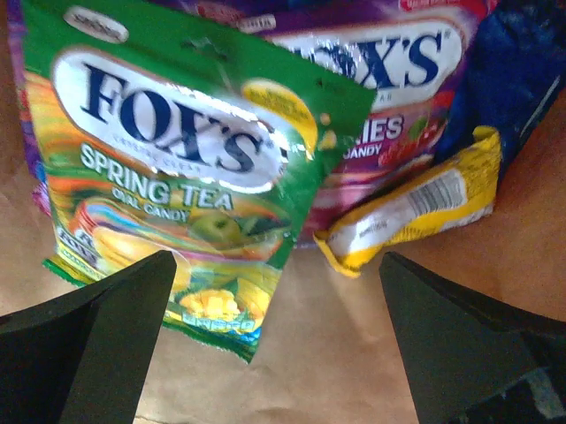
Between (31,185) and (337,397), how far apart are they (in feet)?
0.815

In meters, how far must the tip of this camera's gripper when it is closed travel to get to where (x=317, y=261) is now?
0.082

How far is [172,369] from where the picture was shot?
197 mm

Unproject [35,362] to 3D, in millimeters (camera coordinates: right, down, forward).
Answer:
(-49, 29, 67)

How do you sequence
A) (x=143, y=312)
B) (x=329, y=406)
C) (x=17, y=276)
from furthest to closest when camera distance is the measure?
(x=17, y=276)
(x=329, y=406)
(x=143, y=312)

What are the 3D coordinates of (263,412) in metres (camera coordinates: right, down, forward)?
(-0.012, 0.109, 0.191)

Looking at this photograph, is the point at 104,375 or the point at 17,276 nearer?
the point at 104,375

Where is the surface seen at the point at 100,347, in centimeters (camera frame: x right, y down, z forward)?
(-4.9, 3.5, 9.1)

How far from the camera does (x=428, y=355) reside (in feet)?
0.343

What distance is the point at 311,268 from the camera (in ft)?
0.737

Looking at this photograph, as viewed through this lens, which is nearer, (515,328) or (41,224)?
(515,328)

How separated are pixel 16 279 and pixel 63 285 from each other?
0.099 ft

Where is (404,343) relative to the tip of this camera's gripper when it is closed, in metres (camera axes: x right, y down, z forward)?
(0.047, 0.028, -0.024)

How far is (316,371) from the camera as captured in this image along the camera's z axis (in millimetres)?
200

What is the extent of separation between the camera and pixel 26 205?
0.767 ft

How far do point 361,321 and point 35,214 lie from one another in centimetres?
22.8

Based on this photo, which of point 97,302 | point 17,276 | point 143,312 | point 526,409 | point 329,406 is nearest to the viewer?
point 526,409

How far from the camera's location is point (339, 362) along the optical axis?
0.203m

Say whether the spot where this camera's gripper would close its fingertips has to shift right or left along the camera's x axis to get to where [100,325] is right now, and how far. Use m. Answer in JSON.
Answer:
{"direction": "left", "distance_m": 0.045}

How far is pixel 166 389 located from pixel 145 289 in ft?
0.343

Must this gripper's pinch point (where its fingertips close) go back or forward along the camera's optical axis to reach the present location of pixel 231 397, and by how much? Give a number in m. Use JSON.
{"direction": "forward", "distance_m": 0.044}

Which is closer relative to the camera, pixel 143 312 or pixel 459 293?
pixel 459 293

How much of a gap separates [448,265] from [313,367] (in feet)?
0.367

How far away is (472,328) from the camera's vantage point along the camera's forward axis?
3.17 inches

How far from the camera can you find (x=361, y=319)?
213 millimetres

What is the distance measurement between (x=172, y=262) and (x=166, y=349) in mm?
79

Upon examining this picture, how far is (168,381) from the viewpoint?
195mm
